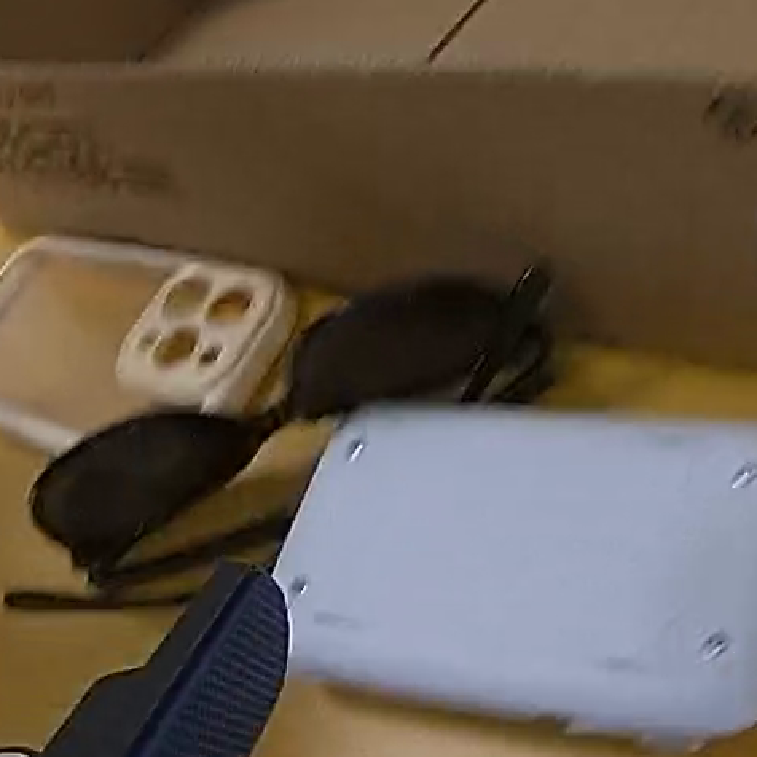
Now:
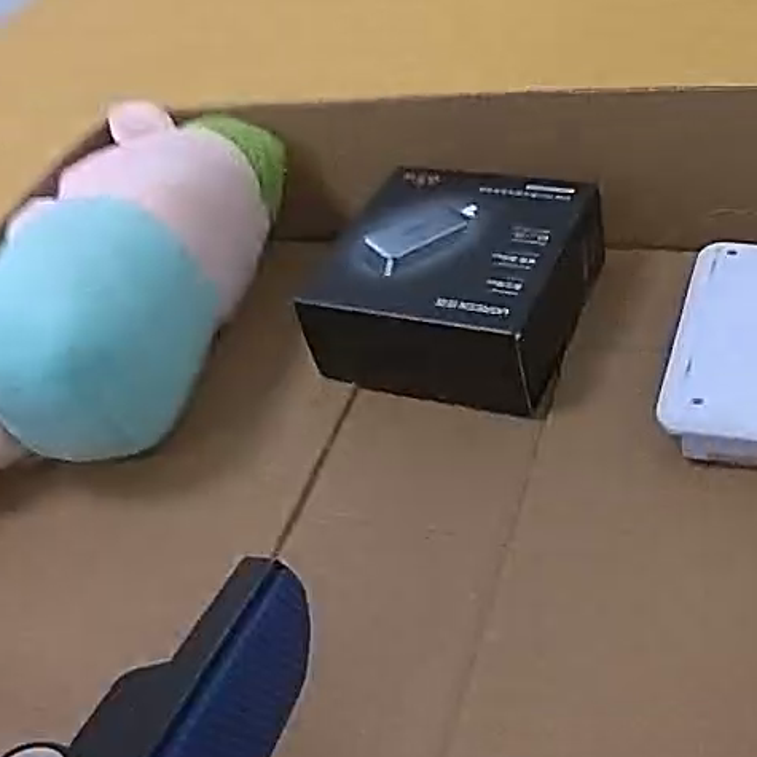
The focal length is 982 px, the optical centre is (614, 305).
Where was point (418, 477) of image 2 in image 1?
out of view
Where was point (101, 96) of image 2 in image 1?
out of view
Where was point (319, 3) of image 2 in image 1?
out of view
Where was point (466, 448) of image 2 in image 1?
out of view
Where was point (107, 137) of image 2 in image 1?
out of view
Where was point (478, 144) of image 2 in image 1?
out of view
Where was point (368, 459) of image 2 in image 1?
out of view
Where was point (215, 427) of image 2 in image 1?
out of view
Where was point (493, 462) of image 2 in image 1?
out of view
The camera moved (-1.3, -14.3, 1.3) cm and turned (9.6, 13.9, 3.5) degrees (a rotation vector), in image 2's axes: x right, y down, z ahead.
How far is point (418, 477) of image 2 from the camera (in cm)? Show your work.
Same point in image 1: out of view, so can't triangulate
Depth: about 35.6 cm
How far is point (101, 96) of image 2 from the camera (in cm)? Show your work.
Same point in image 1: out of view, so can't triangulate
Depth: about 67.4 cm
